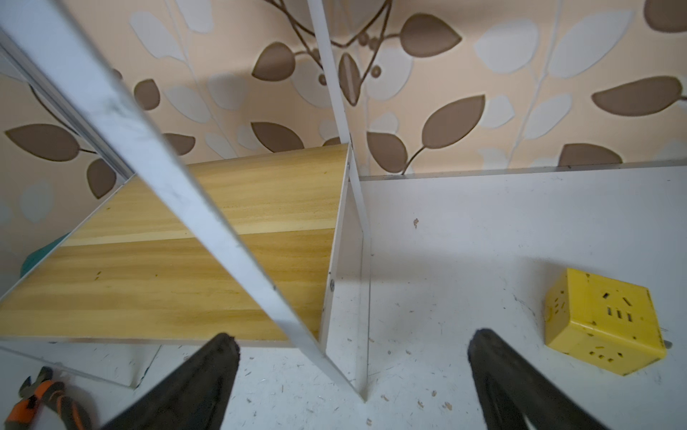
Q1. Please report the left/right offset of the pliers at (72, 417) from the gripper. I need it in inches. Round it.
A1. Estimate: 12 in left.

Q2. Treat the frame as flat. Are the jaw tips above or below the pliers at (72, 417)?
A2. In the frame, the jaw tips are above the pliers at (72, 417).

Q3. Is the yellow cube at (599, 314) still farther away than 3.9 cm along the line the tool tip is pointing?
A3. Yes.

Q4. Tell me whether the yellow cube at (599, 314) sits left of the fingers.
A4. No.

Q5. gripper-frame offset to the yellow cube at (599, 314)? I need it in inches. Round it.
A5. Shift 9 in right, 3 in down and 4 in forward.

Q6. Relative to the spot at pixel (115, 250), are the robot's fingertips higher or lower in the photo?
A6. In the photo, the robot's fingertips appear lower than the spot at pixel (115, 250).

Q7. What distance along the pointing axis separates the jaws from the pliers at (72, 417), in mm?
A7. Still 80 mm.

